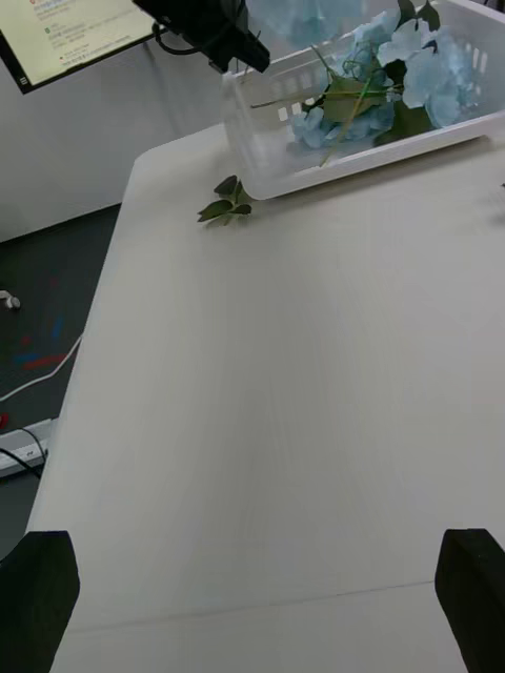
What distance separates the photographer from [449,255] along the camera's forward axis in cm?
43.4

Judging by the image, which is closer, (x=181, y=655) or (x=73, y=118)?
(x=181, y=655)

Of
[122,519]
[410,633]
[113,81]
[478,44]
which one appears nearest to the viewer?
[410,633]

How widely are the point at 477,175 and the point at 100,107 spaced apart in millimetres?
2198

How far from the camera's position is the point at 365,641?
24.5cm

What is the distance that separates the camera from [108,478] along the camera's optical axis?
37.4 centimetres

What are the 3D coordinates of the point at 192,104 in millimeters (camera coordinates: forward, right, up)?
(2179, -293, 1240)

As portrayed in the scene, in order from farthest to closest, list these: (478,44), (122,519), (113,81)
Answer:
(113,81) > (478,44) > (122,519)

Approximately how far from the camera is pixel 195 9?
487 mm

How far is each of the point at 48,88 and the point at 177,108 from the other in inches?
25.35

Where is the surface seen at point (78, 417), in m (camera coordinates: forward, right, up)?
(0.437, -0.179, -0.085)

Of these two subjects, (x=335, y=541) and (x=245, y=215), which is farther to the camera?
(x=245, y=215)

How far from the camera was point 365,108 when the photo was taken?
1.965 ft

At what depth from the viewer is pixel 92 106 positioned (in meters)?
2.144

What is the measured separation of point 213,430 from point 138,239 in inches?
15.60

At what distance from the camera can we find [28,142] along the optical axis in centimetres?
225.0

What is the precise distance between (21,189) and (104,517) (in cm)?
263.6

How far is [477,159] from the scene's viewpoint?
1.740 feet

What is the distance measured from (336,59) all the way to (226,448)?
25.66 inches

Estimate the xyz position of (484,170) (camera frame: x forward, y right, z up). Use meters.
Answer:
(0.510, 0.295, 0.208)

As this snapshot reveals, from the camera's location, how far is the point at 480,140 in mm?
555

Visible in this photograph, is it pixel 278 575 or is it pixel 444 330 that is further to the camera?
pixel 444 330

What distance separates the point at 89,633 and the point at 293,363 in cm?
26.7
